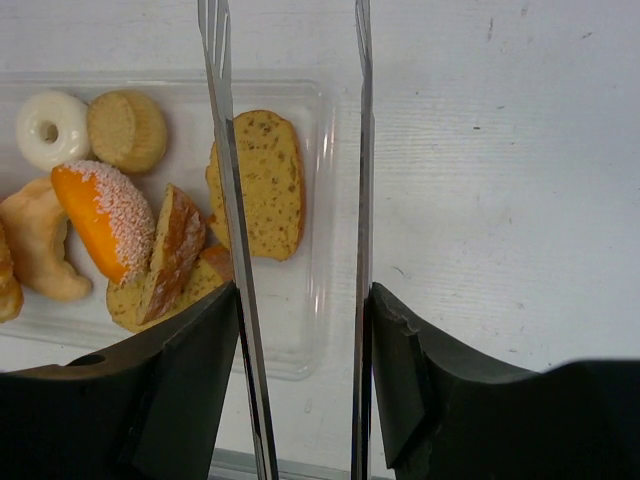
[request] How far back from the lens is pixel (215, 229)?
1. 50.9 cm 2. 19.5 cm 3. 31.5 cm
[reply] 3
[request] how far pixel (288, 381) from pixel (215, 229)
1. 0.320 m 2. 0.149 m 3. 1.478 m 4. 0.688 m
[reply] 2
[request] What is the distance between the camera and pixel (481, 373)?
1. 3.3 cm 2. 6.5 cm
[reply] 2
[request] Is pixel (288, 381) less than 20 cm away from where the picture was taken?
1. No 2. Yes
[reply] 1
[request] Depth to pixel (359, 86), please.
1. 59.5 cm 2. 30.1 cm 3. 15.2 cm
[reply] 2
